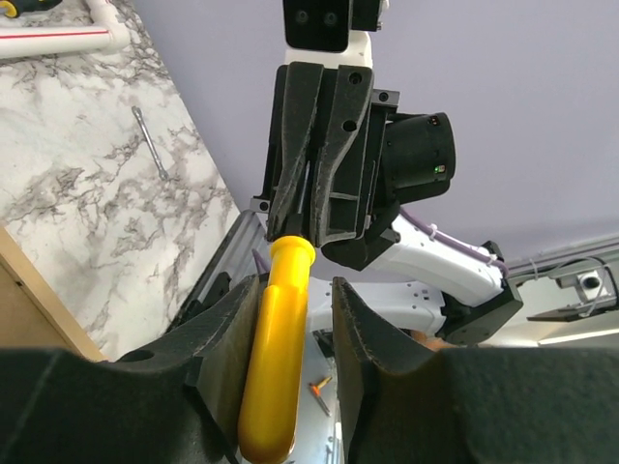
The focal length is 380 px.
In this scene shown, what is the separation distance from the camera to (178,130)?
62.5 cm

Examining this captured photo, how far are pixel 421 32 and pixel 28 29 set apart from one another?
0.512m

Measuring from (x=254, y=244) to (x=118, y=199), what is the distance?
34.6 cm

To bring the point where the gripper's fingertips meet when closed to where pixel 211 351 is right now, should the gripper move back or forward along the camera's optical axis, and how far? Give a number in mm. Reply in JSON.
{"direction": "back", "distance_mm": 68}

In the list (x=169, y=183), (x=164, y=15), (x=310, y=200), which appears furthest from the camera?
(x=164, y=15)

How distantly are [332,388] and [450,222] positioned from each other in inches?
20.82

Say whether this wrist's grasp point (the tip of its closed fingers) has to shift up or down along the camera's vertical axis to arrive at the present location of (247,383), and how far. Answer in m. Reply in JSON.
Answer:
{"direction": "down", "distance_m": 0.025}

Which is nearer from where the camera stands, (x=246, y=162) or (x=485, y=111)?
(x=485, y=111)

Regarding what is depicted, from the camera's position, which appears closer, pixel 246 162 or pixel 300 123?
pixel 300 123

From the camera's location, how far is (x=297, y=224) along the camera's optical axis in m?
0.164

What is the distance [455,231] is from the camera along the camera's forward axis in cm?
76.1

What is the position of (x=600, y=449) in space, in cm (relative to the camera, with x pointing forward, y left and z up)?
(2.9, -2.2, -1.6)

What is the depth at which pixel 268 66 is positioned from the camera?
652 mm

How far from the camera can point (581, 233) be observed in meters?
0.735

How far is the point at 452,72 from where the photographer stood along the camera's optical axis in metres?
0.612

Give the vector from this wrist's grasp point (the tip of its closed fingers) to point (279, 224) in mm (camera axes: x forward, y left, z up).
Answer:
(17, 8, 24)

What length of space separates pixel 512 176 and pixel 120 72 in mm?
666

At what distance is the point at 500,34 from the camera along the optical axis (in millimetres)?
576

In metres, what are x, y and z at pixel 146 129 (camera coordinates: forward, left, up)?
(0.541, 0.239, 0.155)

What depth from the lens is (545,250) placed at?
2.505 feet

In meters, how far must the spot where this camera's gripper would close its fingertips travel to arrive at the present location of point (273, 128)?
0.129

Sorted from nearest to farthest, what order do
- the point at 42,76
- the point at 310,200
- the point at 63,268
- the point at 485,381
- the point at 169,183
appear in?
the point at 485,381 → the point at 310,200 → the point at 63,268 → the point at 42,76 → the point at 169,183

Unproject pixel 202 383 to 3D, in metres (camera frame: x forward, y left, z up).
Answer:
(0.074, 0.022, -0.029)

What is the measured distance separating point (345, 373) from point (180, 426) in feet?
0.165

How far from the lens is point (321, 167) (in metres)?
0.187

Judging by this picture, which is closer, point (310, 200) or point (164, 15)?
point (310, 200)

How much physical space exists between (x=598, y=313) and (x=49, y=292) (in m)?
0.793
